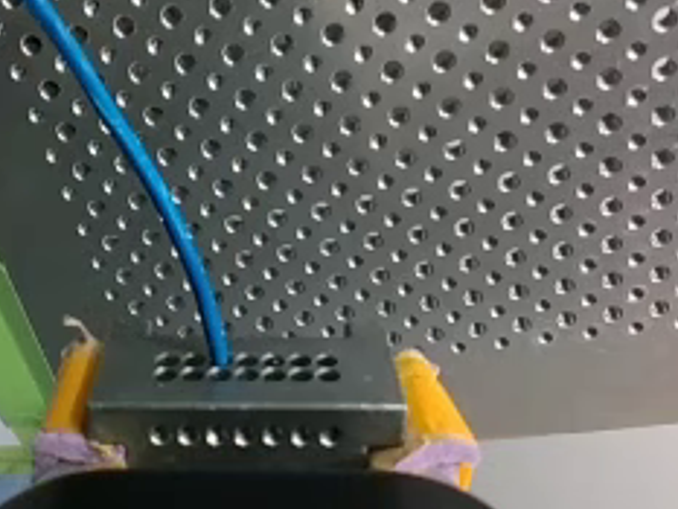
| pixel (493, 382)/pixel (644, 190) closer to camera | pixel (644, 190) |
| pixel (493, 382) to pixel (644, 190) dist (cm) | 12.3 |
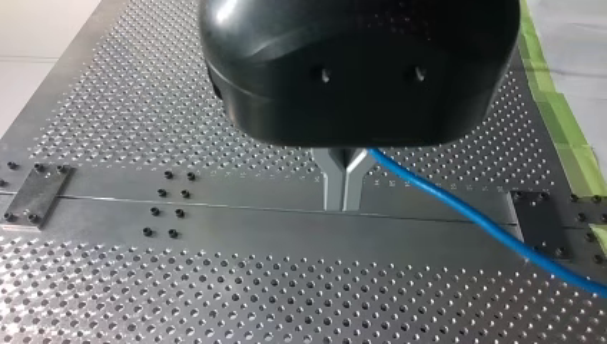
| pixel (559, 16)/pixel (397, 195) closer to camera | pixel (397, 195) |
| pixel (244, 174) to pixel (559, 16) dist (cm) | 71.6 |
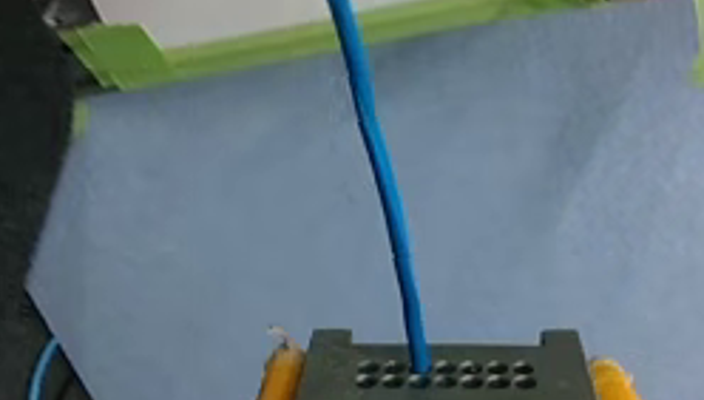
| pixel (665, 140)/pixel (299, 296) closer to camera | pixel (665, 140) |
| pixel (691, 384) to pixel (662, 285) dist (cm) | 10.3 |
